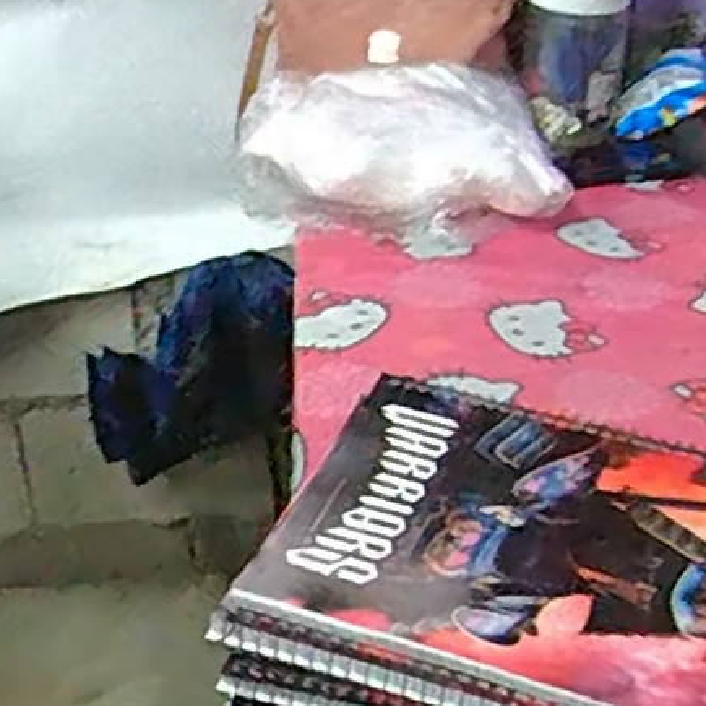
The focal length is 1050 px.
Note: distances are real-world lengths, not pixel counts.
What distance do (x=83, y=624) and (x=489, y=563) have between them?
4.001 feet

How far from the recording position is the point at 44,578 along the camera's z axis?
1493mm

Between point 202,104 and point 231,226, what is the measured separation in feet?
0.53

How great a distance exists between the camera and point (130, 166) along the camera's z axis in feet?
4.07

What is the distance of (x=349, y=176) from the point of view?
2.835 feet

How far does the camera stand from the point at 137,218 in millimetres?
1266

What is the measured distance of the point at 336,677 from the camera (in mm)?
352

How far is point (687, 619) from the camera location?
1.185 feet

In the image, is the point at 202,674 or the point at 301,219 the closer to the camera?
the point at 301,219

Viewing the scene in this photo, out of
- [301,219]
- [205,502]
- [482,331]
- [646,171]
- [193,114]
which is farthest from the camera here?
[205,502]

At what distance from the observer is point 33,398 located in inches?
53.40

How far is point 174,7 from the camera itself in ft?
3.79

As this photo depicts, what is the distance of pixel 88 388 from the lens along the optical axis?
4.432 ft

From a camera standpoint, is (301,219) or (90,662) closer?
(301,219)

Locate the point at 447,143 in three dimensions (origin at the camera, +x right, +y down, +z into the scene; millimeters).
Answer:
(78, -174, 863)

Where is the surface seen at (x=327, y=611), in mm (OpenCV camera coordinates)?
(-9, 88, 361)

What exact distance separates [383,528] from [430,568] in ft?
0.09

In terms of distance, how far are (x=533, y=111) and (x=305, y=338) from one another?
0.44 m

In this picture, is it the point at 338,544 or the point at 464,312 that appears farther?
the point at 464,312

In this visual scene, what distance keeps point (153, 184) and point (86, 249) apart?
0.12m

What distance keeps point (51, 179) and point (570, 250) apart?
0.67m

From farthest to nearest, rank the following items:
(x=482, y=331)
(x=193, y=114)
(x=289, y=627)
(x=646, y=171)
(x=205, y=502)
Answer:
(x=205, y=502) > (x=193, y=114) > (x=646, y=171) > (x=482, y=331) > (x=289, y=627)

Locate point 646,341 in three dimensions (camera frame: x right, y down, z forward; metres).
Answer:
(0.209, -0.008, 0.737)
